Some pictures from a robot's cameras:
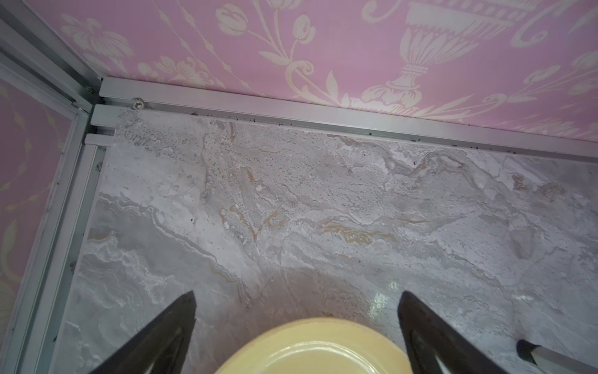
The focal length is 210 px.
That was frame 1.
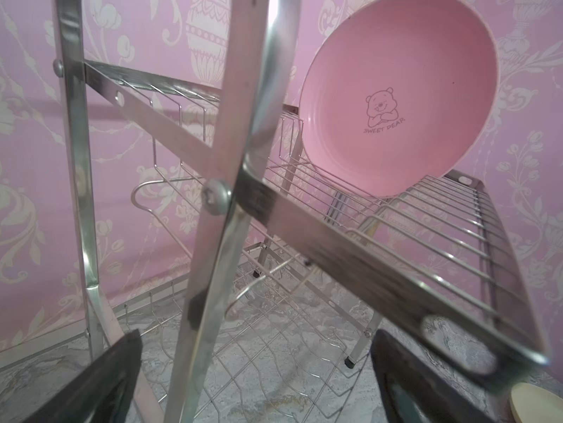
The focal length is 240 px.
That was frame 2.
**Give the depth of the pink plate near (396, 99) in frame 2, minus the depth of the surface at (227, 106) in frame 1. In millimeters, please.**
74 mm

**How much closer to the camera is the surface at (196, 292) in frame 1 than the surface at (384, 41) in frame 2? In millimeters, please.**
115 mm

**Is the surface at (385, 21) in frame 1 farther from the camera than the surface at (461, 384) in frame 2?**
no

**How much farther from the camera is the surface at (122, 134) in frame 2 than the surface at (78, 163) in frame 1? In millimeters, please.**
70 mm

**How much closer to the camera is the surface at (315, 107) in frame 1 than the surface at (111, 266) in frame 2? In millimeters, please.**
98 mm

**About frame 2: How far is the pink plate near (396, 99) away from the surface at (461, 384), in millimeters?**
about 498 mm

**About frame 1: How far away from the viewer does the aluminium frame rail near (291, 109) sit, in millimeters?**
about 231 mm

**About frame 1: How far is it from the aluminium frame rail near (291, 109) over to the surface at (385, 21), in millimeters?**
about 112 mm

